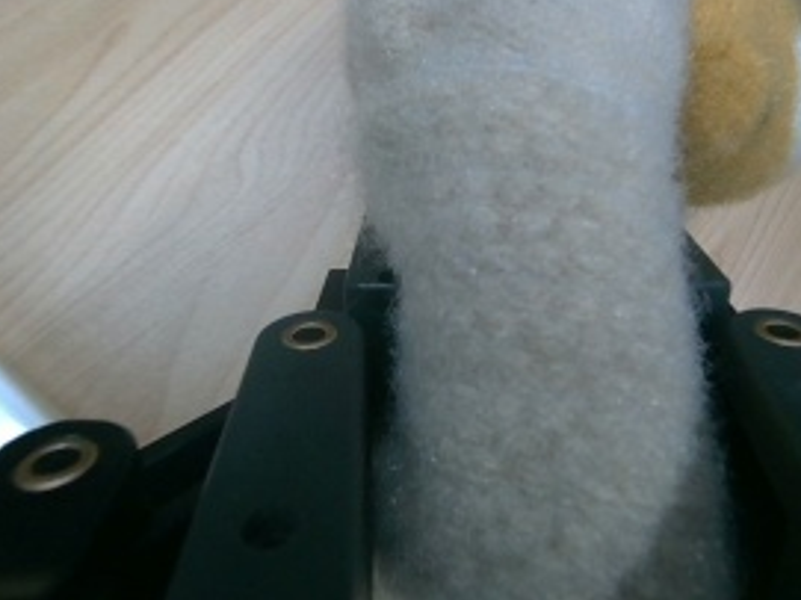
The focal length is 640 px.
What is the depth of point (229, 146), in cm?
23.1
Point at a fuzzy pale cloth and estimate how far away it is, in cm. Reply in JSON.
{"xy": [548, 462], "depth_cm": 6.4}
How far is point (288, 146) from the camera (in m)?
0.235
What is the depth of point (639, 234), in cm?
7.3
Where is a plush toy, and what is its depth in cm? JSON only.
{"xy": [749, 110], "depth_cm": 9.0}
